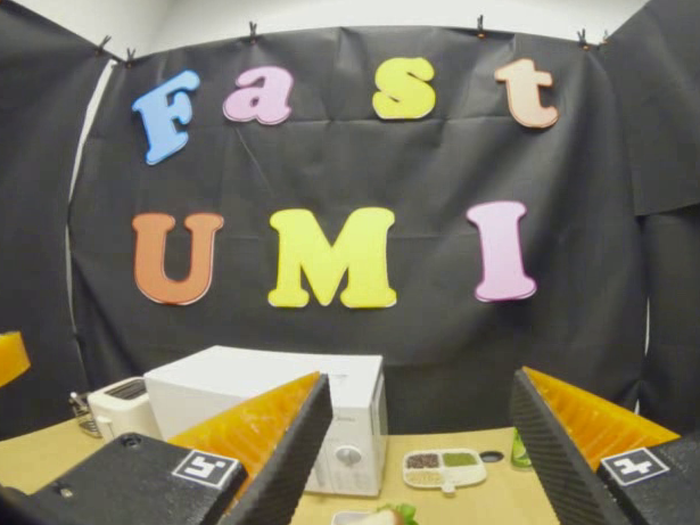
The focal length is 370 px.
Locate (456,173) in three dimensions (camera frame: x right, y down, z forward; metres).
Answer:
(0.299, -0.284, 0.973)

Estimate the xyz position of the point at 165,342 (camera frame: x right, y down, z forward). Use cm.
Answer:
(-58.0, 28.7, 101.6)

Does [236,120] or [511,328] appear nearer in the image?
[511,328]

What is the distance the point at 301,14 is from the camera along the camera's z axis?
4.645 ft

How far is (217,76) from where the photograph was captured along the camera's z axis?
107.6cm

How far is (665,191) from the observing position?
69.1cm

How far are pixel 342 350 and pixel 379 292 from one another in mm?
212

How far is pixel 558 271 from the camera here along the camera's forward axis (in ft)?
2.942

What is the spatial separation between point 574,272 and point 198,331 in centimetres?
111.5

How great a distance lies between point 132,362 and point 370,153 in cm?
108.1

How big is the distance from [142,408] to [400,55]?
131.3cm

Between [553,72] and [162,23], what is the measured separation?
2.380 meters

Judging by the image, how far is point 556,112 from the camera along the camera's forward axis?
923 mm

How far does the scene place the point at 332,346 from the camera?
0.994 metres

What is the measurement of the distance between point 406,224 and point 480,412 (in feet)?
2.095

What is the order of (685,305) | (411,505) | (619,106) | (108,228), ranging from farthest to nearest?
1. (108,228)
2. (619,106)
3. (685,305)
4. (411,505)

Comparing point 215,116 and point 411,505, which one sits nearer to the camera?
point 411,505

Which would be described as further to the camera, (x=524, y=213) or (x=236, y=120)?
(x=236, y=120)

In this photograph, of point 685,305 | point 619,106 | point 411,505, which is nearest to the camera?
point 411,505

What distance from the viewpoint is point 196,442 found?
3.71 inches

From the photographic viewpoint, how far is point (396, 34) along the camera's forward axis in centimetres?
103.5

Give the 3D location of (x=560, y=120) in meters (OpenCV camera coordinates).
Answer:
(0.640, -0.496, 0.913)

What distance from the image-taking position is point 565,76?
923 mm
